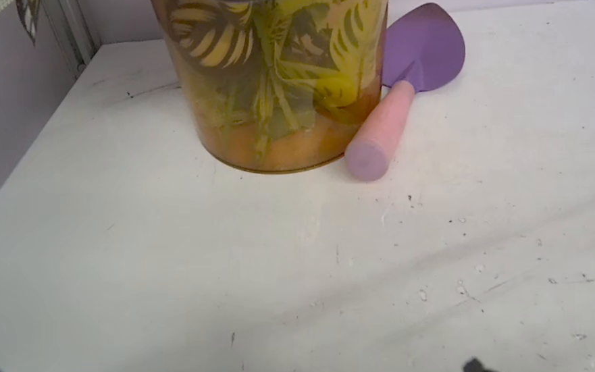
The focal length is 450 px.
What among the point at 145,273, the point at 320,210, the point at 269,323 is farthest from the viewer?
the point at 320,210

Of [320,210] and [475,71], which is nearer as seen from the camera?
[320,210]

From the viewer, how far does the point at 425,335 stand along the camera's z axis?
0.228 m

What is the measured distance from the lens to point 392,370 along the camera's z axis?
0.219 m

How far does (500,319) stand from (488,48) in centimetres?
23.2

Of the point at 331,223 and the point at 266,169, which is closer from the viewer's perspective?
the point at 331,223

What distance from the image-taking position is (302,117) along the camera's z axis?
0.948 ft

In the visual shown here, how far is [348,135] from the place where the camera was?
30.8 centimetres

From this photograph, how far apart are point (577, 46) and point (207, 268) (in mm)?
325

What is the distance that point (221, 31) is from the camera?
25.2 cm

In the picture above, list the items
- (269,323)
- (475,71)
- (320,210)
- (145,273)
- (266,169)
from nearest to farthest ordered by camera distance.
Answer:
(269,323) < (145,273) < (320,210) < (266,169) < (475,71)

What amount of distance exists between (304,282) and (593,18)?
335 mm

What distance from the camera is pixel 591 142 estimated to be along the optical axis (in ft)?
0.995

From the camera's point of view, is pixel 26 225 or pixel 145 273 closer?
pixel 145 273

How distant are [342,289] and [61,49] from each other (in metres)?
0.369

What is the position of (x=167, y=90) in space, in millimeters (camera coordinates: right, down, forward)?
(-119, -82, 397)

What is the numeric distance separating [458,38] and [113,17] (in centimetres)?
34.7

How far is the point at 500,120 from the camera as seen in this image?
0.324 meters

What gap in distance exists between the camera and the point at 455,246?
0.260 m

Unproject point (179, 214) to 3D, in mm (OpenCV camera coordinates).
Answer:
(-79, 17, 294)

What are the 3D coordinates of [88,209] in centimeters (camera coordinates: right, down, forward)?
(-14.7, 1.5, 30.5)

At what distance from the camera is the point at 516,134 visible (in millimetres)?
315

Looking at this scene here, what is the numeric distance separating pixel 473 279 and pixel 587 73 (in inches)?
7.85
